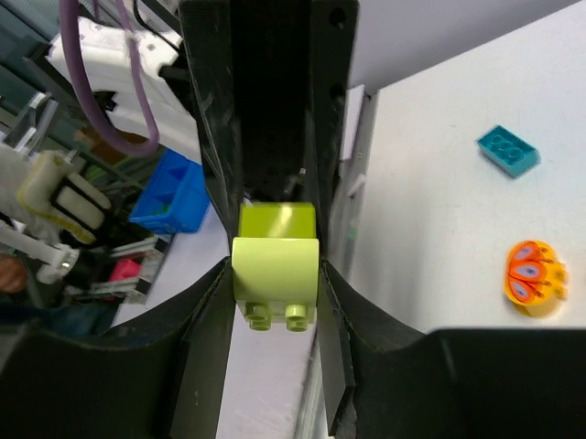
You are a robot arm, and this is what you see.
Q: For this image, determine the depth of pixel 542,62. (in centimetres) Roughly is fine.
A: 46
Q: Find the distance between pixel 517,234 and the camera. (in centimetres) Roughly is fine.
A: 37
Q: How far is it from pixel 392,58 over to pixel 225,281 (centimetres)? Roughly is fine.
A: 65
